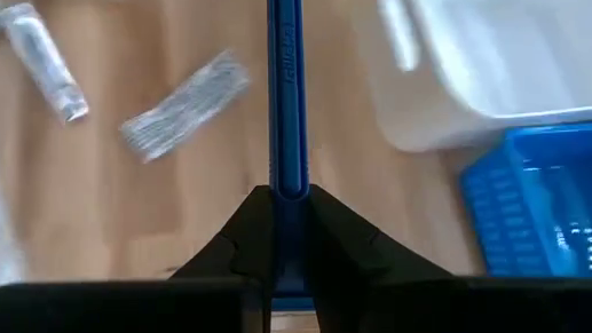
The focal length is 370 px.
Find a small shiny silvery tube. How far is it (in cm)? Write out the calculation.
Location: (33, 45)
Opposite edges: (30, 70), (59, 54)
Span in pixels = sqrt((59 - 30)^2 + (70 - 54)^2) = 33 px
Real span: about 1.9 cm
Distance = focal length * real span / span in pixels = 370 * 1.9 / 33 = 21.3 cm
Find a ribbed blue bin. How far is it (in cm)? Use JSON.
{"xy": [565, 165], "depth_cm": 27.1}
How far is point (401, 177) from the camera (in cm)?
24.7
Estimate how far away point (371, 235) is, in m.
0.073
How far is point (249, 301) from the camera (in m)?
0.037
